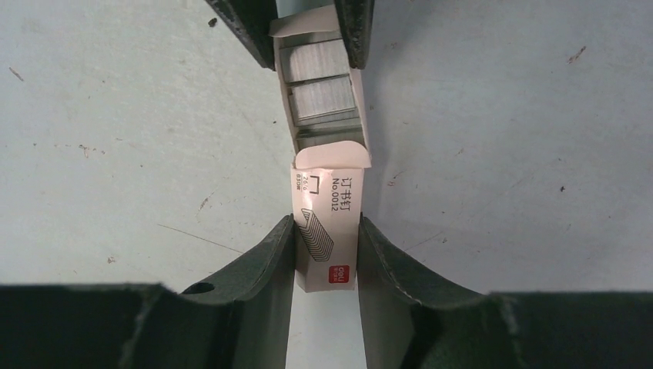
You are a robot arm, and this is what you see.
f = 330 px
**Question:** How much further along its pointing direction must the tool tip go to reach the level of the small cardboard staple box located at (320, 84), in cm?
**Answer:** About 2.3 cm along the axis.

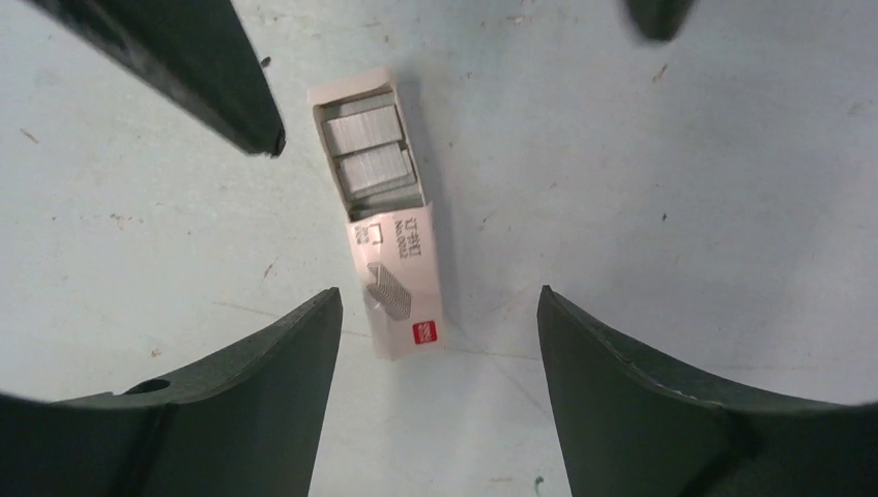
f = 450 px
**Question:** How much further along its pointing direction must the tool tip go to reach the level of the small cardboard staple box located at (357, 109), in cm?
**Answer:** About 5.7 cm along the axis.

